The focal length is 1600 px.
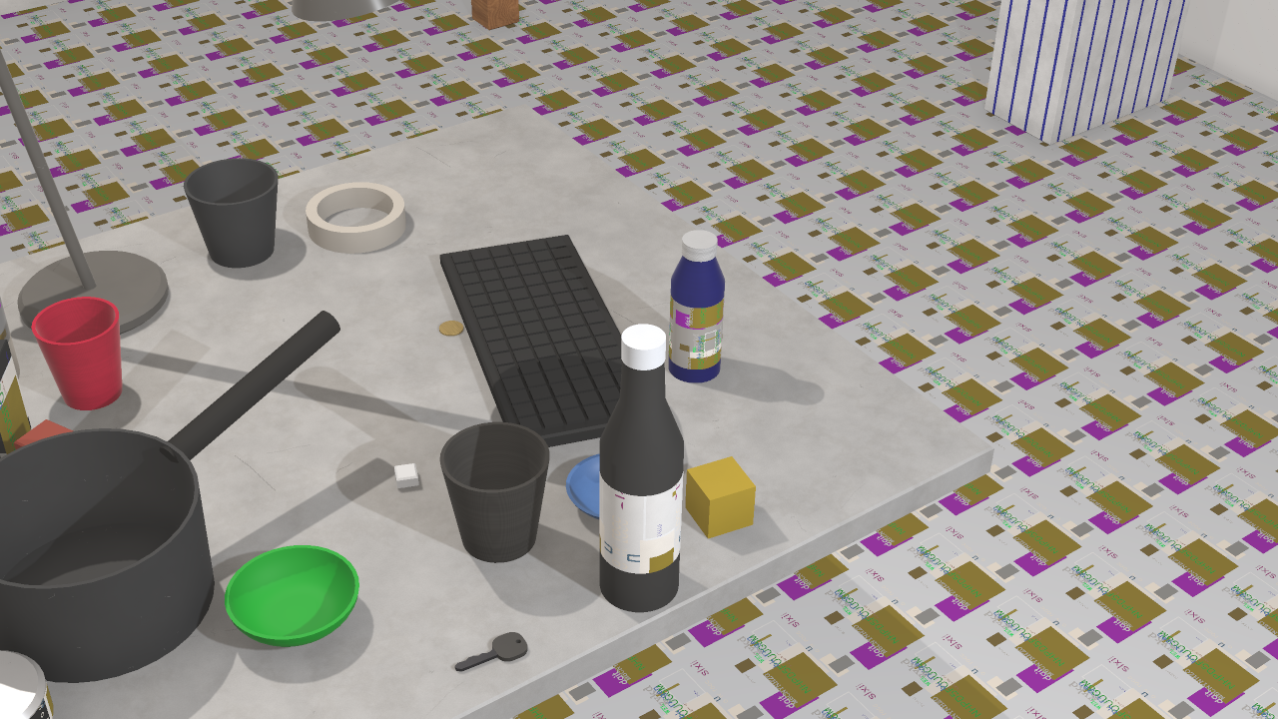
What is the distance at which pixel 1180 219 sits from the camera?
3.26m

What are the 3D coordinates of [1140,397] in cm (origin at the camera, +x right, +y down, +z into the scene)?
(87.3, 6.7, 277.6)

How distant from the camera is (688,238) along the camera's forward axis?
1352 millimetres

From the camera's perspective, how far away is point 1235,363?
2.86 metres

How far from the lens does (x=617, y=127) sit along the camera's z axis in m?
3.54

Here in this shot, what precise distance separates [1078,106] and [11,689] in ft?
9.47

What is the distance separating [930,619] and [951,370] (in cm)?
62.2

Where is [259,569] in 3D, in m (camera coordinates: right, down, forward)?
(-0.283, 0.157, 1.190)

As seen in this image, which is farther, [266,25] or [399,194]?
[266,25]

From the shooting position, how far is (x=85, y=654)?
43.62 inches

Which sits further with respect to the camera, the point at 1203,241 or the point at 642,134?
the point at 642,134

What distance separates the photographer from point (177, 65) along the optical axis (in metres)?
3.75

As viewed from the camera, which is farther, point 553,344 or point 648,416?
point 553,344

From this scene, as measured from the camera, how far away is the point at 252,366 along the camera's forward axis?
142.3 centimetres

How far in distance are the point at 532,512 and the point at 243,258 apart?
1.643ft

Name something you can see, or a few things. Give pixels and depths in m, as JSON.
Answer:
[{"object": "block", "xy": [406, 475], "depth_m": 1.291}]

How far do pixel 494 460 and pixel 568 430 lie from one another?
0.10 m

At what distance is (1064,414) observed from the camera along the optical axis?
273.5 cm
